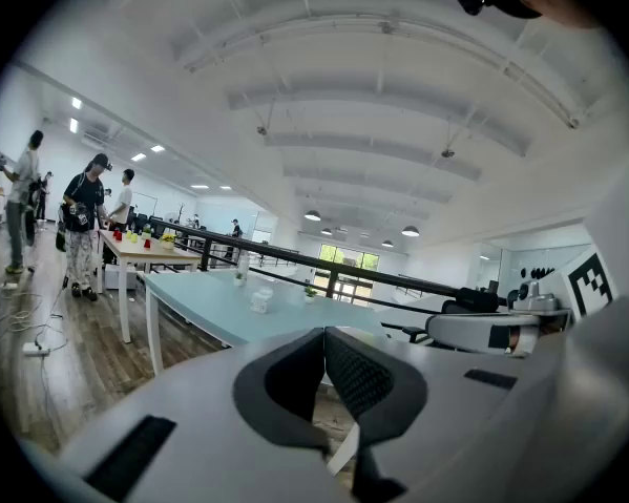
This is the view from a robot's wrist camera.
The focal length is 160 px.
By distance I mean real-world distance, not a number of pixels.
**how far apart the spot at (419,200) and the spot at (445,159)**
Around 1.84m.

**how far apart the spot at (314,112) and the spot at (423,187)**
Around 3.73m.

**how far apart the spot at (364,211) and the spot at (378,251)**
Around 1.96m.

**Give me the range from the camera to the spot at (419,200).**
Around 4.57m.

